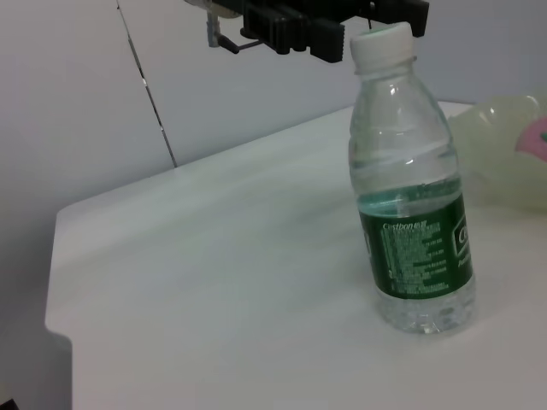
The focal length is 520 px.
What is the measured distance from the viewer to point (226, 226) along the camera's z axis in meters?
0.566

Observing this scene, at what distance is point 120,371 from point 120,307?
0.098m

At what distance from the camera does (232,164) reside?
79.1 centimetres

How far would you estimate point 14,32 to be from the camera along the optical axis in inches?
29.34

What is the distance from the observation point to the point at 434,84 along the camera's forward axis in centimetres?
81.6

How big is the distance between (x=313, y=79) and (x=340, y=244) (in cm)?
52.9

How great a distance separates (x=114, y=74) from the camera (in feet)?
2.652

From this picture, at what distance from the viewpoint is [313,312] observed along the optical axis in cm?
37.1

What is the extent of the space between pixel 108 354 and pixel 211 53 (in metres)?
0.582

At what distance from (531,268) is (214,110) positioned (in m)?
0.627

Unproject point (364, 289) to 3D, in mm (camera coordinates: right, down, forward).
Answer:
(63, 61, 381)

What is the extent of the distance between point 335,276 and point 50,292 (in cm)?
29.9

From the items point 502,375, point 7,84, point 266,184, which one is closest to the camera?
point 502,375

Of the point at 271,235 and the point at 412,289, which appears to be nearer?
the point at 412,289

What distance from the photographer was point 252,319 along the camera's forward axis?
0.382 meters

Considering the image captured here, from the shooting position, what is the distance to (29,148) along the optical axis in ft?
2.610

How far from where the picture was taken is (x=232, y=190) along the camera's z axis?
67.8 centimetres

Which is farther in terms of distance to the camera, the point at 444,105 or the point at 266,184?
the point at 444,105

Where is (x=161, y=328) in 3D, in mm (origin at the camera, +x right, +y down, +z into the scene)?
(-91, 95, 405)

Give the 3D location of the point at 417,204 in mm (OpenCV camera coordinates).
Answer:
(73, -1, 273)

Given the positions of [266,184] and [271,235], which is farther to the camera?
[266,184]

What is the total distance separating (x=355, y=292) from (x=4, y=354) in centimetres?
73.8

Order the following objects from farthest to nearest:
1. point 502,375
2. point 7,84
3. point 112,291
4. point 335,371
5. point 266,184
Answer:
1. point 7,84
2. point 266,184
3. point 112,291
4. point 335,371
5. point 502,375
